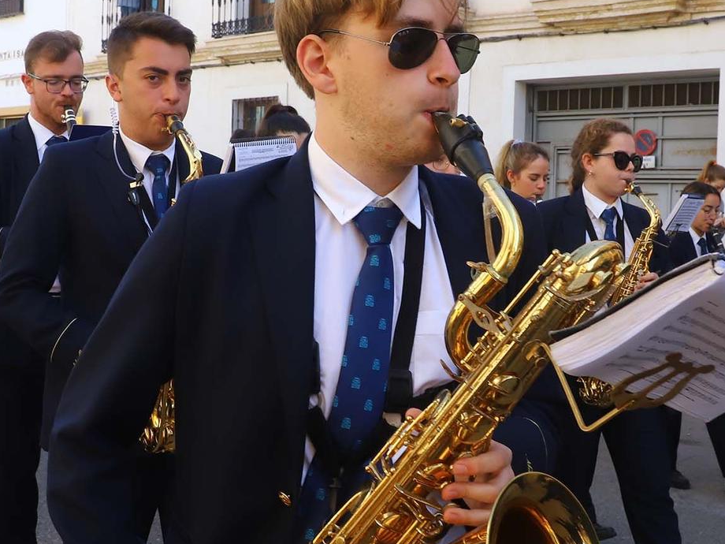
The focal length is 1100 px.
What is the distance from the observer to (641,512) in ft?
12.7

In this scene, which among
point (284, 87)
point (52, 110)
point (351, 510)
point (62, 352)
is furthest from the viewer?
point (284, 87)

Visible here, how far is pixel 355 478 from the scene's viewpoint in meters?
1.71

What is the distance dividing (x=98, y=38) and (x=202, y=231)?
63.2 feet

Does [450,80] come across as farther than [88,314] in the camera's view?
No

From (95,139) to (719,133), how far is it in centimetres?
934

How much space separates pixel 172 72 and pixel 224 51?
13985mm

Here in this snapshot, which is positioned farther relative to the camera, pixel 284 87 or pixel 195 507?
pixel 284 87

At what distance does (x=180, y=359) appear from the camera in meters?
1.69

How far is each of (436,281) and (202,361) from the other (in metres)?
0.40

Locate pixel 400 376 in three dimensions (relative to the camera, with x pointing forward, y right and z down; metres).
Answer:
(1.70, 0.06, 0.16)

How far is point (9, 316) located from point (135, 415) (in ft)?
4.86

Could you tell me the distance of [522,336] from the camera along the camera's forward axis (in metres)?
1.58

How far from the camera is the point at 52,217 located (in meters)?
3.13

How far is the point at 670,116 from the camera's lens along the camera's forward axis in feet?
39.9

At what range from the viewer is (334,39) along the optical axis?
177 centimetres

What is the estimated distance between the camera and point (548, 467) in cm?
176

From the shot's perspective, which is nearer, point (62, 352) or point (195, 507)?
point (195, 507)

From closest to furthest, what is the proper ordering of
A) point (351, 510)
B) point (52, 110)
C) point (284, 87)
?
point (351, 510) → point (52, 110) → point (284, 87)

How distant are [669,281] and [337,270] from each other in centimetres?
53

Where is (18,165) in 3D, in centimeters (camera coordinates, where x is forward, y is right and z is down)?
(397, -122, -38)

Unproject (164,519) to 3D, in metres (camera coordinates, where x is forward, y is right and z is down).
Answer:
(2.28, -0.41, 0.51)

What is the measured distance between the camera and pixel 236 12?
17192 millimetres
